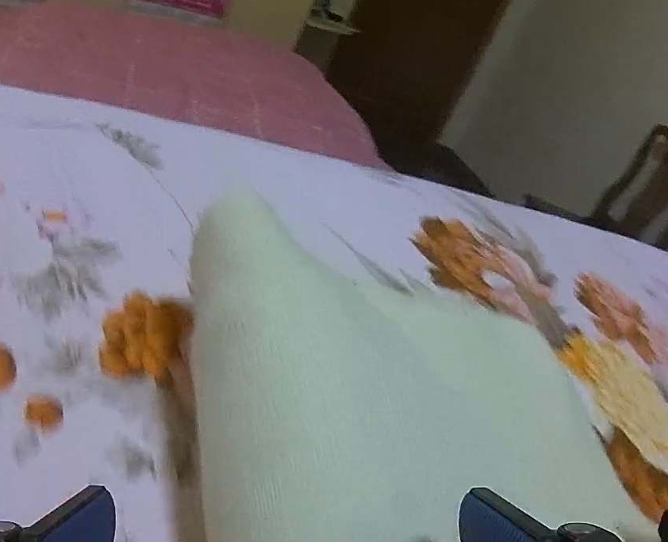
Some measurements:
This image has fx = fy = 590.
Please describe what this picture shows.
A pale green cloth lies partly raised on a white surface with a floral pattern, with dark gripper parts at the lower edge and a pink-covered surface and a dark brown panel in the background.
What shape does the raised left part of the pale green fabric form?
It rises into a rounded peak.
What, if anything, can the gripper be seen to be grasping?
Nothing is clearly in its grasp.
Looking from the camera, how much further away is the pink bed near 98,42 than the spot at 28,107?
Approx. 1.01 meters.
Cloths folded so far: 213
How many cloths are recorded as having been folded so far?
213 cloths
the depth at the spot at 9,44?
Approx. 1.19 meters.
